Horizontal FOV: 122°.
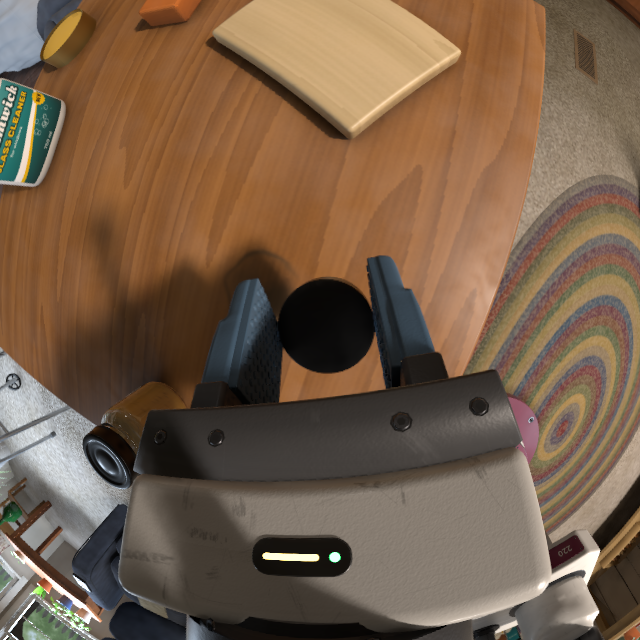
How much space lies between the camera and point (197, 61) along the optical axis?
0.174 m

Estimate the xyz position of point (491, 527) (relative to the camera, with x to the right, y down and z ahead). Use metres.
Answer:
(0.031, 0.038, 0.039)

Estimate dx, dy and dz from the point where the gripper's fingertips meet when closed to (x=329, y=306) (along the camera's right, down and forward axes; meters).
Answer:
(0.004, 0.002, 0.000)

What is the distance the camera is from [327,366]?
0.451ft

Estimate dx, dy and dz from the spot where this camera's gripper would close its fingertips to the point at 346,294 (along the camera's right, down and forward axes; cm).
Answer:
(1.1, -0.3, -0.2)

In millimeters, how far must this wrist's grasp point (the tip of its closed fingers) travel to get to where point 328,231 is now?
85

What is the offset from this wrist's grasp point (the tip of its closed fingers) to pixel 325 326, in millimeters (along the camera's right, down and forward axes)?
(2, 11, 2)

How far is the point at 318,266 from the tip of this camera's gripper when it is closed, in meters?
0.078

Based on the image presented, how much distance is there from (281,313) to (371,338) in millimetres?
42

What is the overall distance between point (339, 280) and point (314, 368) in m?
0.042

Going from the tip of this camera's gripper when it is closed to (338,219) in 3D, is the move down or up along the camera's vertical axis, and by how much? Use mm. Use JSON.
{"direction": "up", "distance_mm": 60}

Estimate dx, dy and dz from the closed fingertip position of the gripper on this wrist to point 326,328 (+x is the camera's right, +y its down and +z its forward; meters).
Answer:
(0.003, 0.012, 0.002)

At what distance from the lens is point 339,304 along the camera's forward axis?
13.1 cm

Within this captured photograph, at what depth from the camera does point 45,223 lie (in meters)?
0.220

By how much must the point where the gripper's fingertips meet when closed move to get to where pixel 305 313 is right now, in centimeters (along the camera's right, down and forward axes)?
(-0.7, 0.5, 0.2)

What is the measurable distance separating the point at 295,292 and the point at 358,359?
0.041 meters

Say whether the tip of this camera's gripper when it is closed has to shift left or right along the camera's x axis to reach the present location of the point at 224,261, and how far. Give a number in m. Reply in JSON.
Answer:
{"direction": "left", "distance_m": 0.070}

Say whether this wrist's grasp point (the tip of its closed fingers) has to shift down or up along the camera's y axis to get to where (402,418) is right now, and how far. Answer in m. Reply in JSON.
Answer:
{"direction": "down", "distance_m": 0.029}

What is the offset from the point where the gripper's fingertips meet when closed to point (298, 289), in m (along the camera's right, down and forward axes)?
(-0.010, -0.005, 0.000)

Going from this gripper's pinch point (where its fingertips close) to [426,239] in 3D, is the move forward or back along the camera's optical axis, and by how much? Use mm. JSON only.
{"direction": "forward", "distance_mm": 61}
